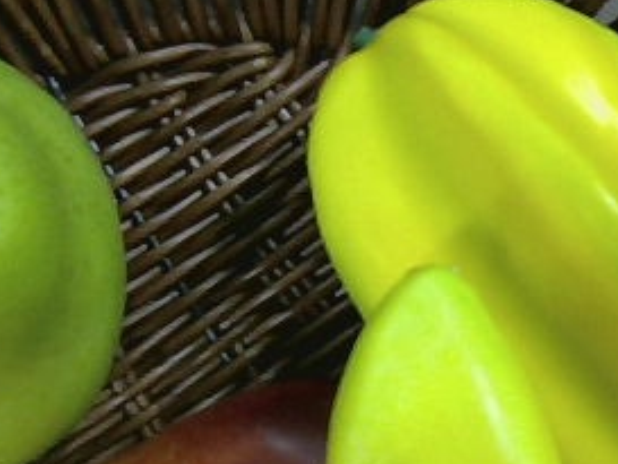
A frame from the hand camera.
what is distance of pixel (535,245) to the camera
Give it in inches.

6.3 inches

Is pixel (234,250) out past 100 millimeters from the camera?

yes

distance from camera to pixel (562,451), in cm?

16.6 centimeters

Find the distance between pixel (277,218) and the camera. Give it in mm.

220 millimeters

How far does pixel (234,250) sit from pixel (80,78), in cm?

4.6 centimeters

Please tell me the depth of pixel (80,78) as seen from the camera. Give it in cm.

22.2 centimeters

